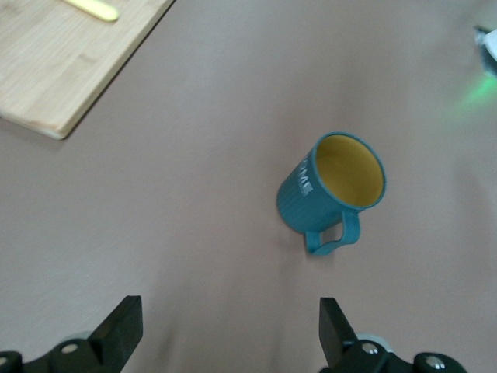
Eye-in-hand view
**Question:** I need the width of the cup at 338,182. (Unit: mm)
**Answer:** 75 mm.

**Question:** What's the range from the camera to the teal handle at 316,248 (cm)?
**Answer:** 33.1 cm.

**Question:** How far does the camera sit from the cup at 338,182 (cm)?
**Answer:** 33.4 cm.

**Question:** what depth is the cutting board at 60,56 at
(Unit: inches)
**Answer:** 12.9 in.

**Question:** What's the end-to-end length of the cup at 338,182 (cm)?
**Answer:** 11.5 cm.

